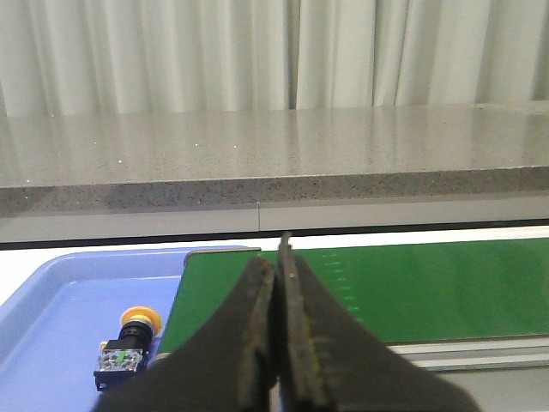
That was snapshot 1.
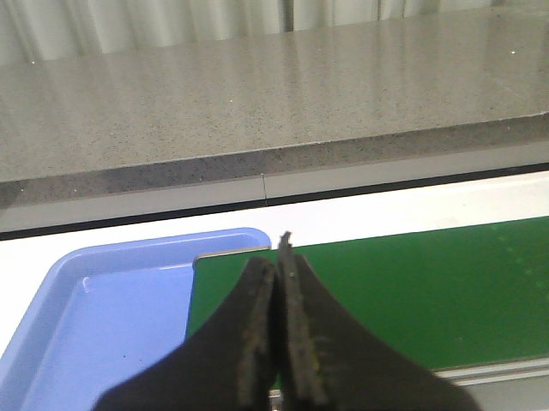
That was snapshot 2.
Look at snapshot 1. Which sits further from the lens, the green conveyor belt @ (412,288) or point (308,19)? point (308,19)
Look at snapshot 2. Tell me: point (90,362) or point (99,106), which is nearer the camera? point (90,362)
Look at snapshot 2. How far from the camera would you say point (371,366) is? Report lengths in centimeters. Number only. 6.6
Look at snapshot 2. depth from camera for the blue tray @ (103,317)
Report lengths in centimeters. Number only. 46.5
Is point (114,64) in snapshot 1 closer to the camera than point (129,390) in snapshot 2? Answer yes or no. No
